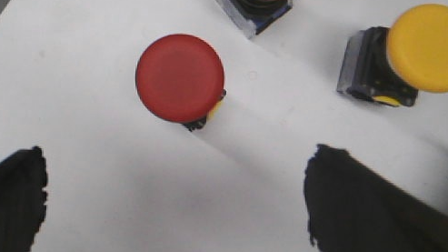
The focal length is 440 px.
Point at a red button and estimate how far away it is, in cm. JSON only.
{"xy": [180, 68], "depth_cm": 18.9}
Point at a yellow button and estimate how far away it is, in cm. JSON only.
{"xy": [428, 36], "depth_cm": 18.9}
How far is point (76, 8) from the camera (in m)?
0.270
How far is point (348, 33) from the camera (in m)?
0.266
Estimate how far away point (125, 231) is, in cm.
24.9
